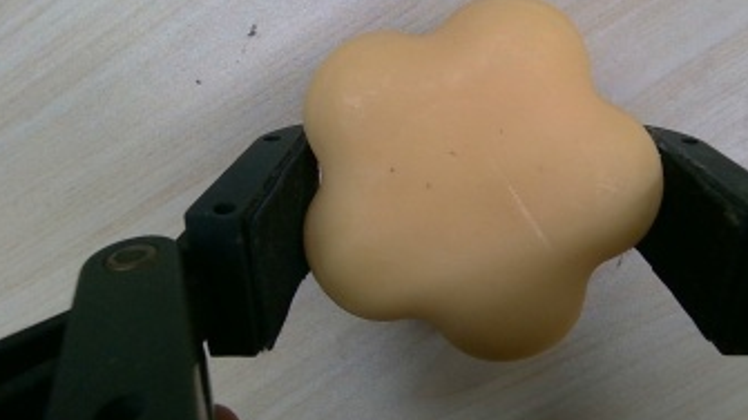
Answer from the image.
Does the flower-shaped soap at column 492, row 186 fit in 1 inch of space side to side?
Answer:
no
